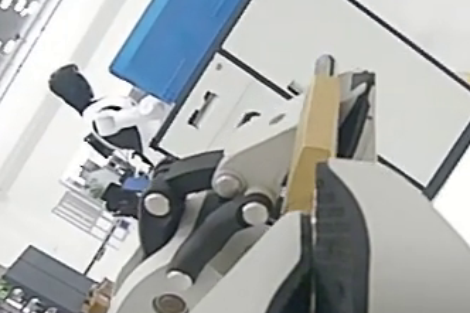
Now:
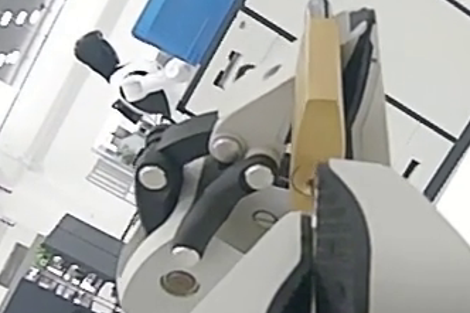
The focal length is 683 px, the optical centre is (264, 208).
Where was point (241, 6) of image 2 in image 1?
[218, 48]
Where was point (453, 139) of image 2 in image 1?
[422, 187]
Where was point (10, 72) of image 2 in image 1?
out of view
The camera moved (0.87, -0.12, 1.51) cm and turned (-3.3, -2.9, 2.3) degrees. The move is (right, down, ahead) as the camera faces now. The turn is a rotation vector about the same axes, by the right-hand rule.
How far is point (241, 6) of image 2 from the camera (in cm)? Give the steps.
In image 1: (218, 48)
Lens distortion: small
Corrected for the turn = (218, 48) rotated by (3.3, 2.9, -2.3) degrees = (245, 8)
Disparity in x = 245 − 241 = 4 px, too small to triangulate
Depth by eye ≈ 195.3 cm
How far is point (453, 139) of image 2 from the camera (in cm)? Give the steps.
In image 1: (422, 187)
Lens distortion: small
Corrected for the turn = (422, 187) rotated by (3.3, 2.9, -2.3) degrees = (458, 140)
Disparity in x = 458 − 453 = 5 px, too small to triangulate
Depth by eye ≈ 205.5 cm
